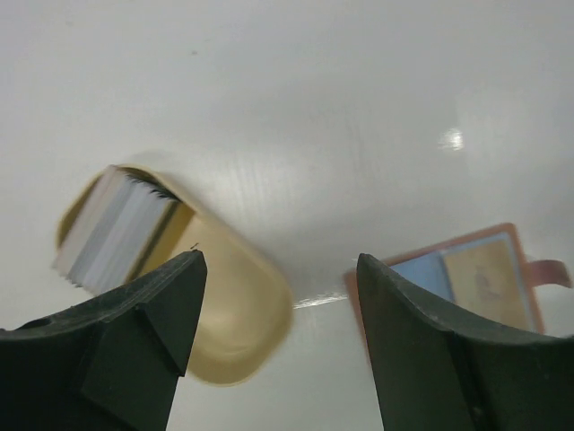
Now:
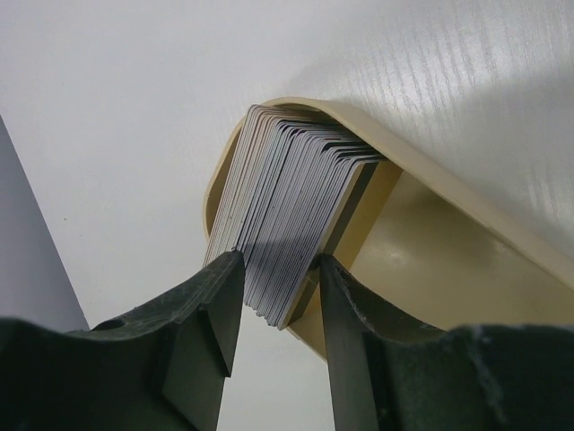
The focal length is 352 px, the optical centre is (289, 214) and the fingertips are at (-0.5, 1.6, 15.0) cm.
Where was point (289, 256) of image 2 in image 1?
[123, 253]
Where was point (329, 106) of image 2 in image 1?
[159, 174]
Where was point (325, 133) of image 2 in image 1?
[151, 185]
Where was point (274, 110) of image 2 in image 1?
[123, 169]
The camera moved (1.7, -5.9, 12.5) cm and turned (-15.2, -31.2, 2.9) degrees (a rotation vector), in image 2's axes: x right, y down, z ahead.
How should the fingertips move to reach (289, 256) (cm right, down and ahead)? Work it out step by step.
Match in image 1: (123, 253)
Lens distortion: small
Corrected for the turn = (123, 253) rotated by (15.2, 31.2, -2.9) degrees = (326, 160)
Disparity in y = 160 − 256 = -96 px
Pixels from centre = 160 − 214 = -54 px
Depth = (focal length × move down − pixels from centre × move ahead) ÷ disparity = (352 × (-5.9) − (-54) × 12.5) ÷ (-96) = (-2076.8 − (-675)) ÷ (-96) = -1401.8 ÷ (-96) = 14.6 cm
Right of the camera = (x − centre x) × depth ÷ focal length = (289 − 289) × 14.6 ÷ 352 = 0.0 cm
Down from the camera = (y − centre y) × depth ÷ focal length = (256 − 214) × 14.6 ÷ 352 = 1.7 cm
From the fingertips = (right, down, depth) − fingertips = (0.0, 1.7, 14.6) − (-0.5, 1.6, 15.0) = (0.5, 0.1, -0.4) cm
Between the fingers? yes
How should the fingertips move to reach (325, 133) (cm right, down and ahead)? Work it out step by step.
Match in image 1: (151, 185)
Lens distortion: small
Corrected for the turn = (151, 185) rotated by (15.2, 31.2, -2.9) degrees = (345, 91)
Disparity in y = 91 − 133 = -42 px
Pixels from centre = 91 − 214 = -123 px
Depth = (focal length × move down − pixels from centre × move ahead) ÷ disparity = (352 × (-5.9) − (-123) × 12.5) ÷ (-42) = (-2076.8 − (-1537.5)) ÷ (-42) = -539.3 ÷ (-42) = 12.8 cm
Right of the camera = (x − centre x) × depth ÷ focal length = (325 − 289) × 12.8 ÷ 352 = 1.3 cm
Down from the camera = (y − centre y) × depth ÷ focal length = (133 − 214) × 12.8 ÷ 352 = -2.9 cm
From the fingertips = (right, down, depth) − fingertips = (1.3, -2.9, 12.8) − (-0.5, 1.6, 15.0) = (1.8, -4.5, -2.2) cm
Between the fingers? no
